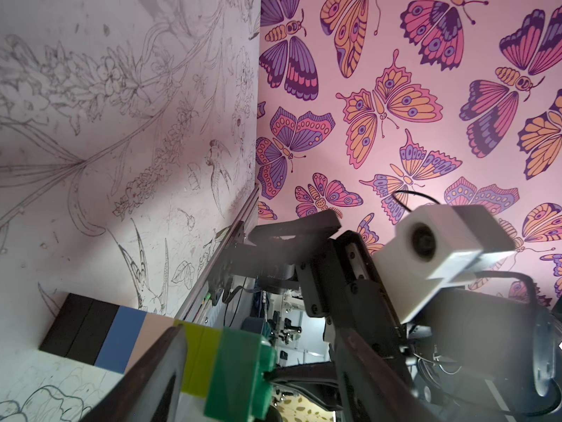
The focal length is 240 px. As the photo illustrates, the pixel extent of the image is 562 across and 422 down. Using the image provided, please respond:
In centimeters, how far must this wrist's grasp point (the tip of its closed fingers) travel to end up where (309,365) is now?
6.6

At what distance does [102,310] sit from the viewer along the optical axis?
14.1 cm

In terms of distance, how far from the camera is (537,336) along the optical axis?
0.586ft

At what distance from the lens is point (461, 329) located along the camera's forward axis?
20.0cm

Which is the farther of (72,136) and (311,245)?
(311,245)

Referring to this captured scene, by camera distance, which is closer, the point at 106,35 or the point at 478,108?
the point at 106,35

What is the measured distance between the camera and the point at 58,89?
0.124m

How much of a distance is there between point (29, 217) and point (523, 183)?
0.925 meters

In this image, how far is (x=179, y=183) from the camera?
26.7 centimetres

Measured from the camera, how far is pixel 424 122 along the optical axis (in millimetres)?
615

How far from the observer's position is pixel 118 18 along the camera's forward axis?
15.7 cm

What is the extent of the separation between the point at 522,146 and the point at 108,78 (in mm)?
841

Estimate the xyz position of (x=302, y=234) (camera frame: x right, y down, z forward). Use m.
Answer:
(0.017, 0.019, 0.204)

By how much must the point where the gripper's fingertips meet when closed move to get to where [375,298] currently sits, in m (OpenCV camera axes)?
(0.075, 0.010, 0.082)

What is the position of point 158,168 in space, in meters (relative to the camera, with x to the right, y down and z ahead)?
(-0.122, -0.040, 0.226)

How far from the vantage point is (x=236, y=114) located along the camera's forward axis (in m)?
0.442

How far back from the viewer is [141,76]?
0.187 m

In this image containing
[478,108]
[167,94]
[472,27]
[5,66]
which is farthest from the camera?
[478,108]

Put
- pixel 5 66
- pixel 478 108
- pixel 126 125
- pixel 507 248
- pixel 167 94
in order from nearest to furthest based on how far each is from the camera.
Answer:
1. pixel 5 66
2. pixel 507 248
3. pixel 126 125
4. pixel 167 94
5. pixel 478 108

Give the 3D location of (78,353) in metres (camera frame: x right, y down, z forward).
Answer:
(-0.122, 0.080, 0.134)

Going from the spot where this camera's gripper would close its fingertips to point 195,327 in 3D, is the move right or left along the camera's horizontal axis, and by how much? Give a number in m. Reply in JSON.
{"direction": "left", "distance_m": 0.039}

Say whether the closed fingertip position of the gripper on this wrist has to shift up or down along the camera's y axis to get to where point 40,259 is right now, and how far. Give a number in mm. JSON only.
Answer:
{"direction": "up", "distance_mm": 23}

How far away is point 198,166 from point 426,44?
57.5cm

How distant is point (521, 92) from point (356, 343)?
0.758 m

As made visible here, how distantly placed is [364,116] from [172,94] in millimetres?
520

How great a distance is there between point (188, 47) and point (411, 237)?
276 millimetres

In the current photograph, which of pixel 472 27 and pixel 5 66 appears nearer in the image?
pixel 5 66
